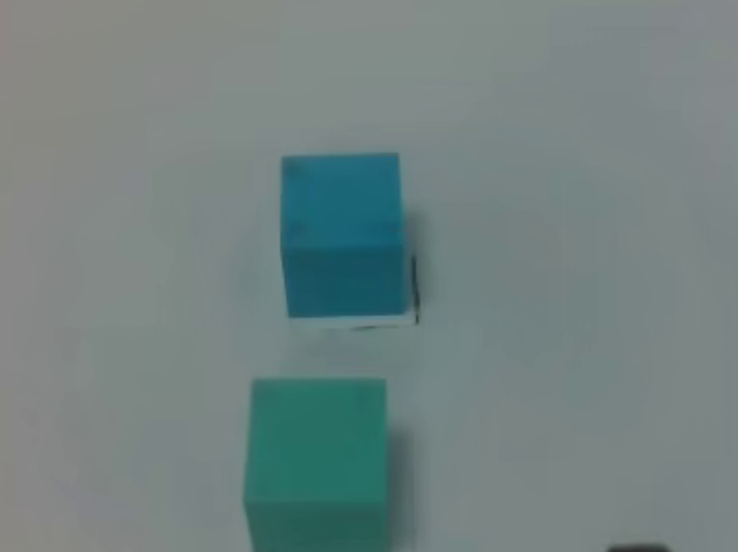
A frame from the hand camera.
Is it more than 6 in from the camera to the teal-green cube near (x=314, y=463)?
Yes
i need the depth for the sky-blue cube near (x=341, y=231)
Approximately 16.2 in
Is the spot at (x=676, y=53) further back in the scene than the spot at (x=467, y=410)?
Yes
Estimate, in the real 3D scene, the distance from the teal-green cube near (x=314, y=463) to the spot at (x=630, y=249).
Approximately 6.4 in
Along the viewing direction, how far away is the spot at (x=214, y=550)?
Approximately 15.3 in
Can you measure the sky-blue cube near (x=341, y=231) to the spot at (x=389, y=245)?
Approximately 0.6 in
